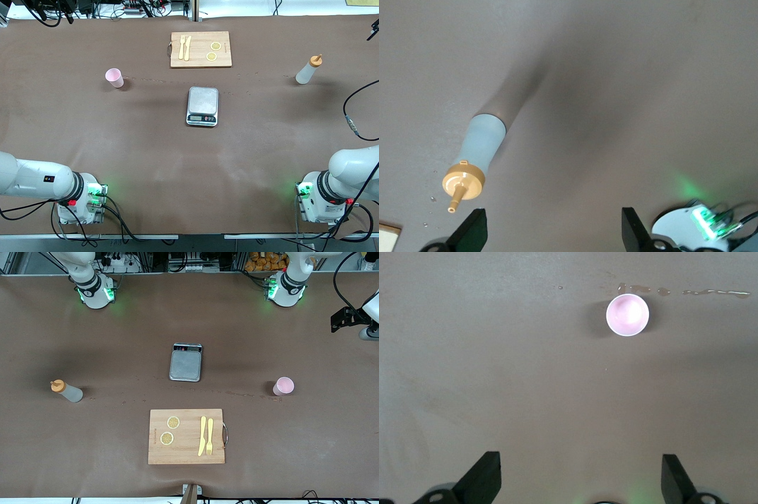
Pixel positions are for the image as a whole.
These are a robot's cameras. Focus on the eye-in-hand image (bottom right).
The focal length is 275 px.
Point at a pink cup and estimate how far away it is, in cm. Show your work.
Location: (628, 314)
Edge pixels: (606, 315), (649, 315)
Apparent size = 649 - 606 = 43 px
Real size ≈ 8.0 cm
Distance = focal length × real size / apparent size = 275 × 8.0 / 43 = 51.2 cm
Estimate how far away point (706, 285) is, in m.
0.56
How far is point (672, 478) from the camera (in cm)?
12.6
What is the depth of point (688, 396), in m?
0.62
